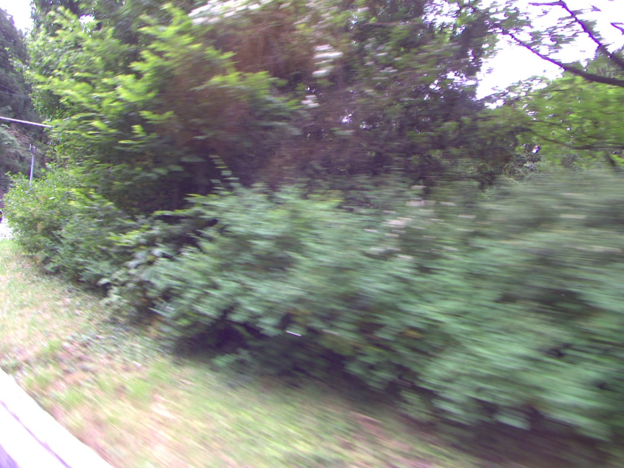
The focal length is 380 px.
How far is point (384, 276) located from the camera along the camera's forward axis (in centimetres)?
322

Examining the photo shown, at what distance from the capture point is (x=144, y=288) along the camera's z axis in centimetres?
456

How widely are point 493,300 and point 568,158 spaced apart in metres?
1.63

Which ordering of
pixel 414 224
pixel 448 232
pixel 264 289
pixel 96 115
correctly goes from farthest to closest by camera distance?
pixel 96 115 → pixel 448 232 → pixel 414 224 → pixel 264 289

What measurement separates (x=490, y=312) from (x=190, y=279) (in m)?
2.43

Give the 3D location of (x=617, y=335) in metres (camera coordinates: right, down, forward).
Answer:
(1.75, 0.56, 2.22)

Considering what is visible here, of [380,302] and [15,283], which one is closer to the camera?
[380,302]

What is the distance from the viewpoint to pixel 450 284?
2819 mm

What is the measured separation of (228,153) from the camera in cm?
502

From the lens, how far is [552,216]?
2.84 metres

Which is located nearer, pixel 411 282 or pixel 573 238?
pixel 573 238

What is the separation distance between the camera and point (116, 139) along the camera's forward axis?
194 inches

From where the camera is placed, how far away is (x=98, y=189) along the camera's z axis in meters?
6.05

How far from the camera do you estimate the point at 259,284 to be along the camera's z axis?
323cm

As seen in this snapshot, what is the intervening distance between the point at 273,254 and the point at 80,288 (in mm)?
4086

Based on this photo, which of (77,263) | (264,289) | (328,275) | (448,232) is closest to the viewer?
(328,275)

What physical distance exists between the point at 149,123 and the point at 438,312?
355 cm

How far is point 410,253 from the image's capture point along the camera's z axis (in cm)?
370

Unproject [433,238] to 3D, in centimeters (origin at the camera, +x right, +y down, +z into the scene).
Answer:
(115, 4, 364)

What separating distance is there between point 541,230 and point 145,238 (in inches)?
158

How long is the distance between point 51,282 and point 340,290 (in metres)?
5.40

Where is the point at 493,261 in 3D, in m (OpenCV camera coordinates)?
(1.28, 0.19, 2.72)

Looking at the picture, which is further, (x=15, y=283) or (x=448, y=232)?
(x=15, y=283)
